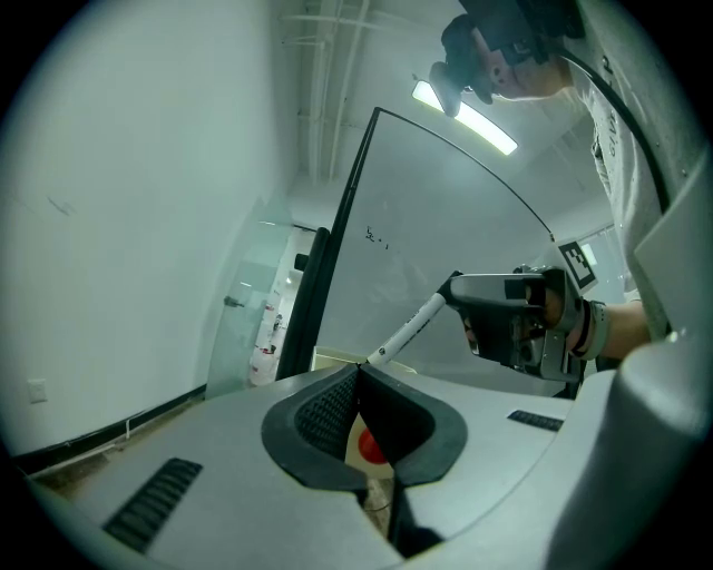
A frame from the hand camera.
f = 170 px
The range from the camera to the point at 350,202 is 29.7 cm.
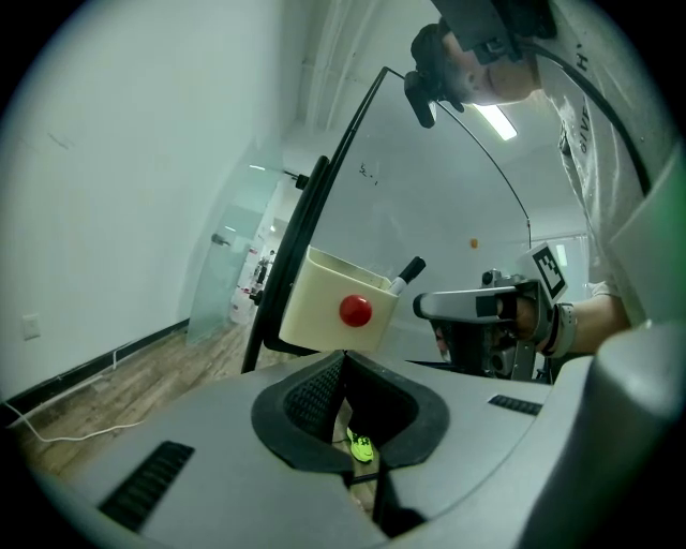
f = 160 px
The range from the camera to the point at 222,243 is 146.5 cm.
